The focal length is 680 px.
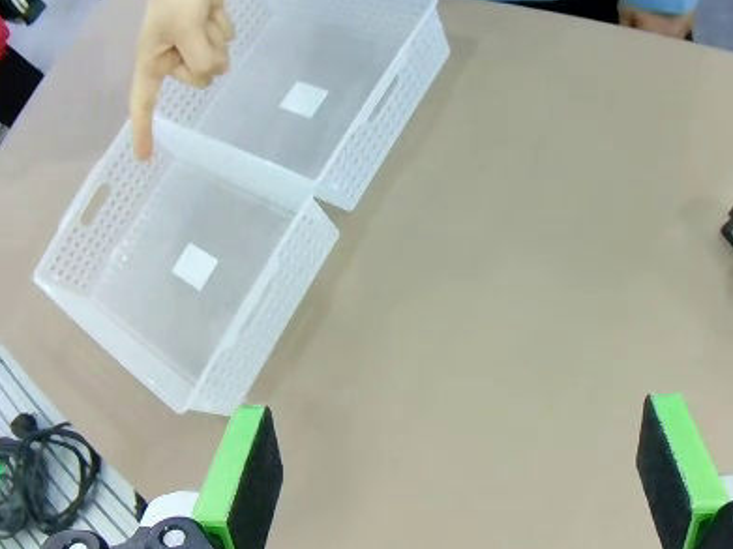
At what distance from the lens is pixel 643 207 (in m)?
0.500

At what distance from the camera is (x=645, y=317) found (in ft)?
1.541

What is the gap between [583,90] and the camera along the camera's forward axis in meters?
0.562

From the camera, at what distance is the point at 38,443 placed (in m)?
0.869

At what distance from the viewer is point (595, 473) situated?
1.467 feet

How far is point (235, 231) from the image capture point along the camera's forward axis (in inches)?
26.60

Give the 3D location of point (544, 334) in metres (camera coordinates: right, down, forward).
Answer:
(0.133, 0.046, 0.501)

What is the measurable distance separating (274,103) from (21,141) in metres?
0.499

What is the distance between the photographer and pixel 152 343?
66.8cm

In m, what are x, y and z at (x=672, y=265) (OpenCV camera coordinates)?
(0.228, -0.005, 0.475)

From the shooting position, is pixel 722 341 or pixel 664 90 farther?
pixel 664 90

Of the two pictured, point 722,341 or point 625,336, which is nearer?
point 722,341

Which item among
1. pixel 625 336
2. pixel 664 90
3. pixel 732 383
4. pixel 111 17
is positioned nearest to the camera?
pixel 732 383

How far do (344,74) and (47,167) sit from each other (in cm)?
47.7

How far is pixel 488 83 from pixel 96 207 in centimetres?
45.3

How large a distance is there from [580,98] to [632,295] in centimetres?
18.9

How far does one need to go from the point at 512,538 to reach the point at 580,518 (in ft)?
0.166

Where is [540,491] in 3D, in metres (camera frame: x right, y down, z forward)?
(0.121, 0.157, 0.460)

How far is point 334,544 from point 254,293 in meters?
0.210

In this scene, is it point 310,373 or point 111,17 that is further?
point 111,17

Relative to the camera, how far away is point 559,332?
1.631 ft

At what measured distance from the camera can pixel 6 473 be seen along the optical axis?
87.9 cm

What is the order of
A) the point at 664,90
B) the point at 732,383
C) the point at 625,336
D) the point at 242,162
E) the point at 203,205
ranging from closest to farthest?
the point at 732,383 < the point at 625,336 < the point at 664,90 < the point at 242,162 < the point at 203,205
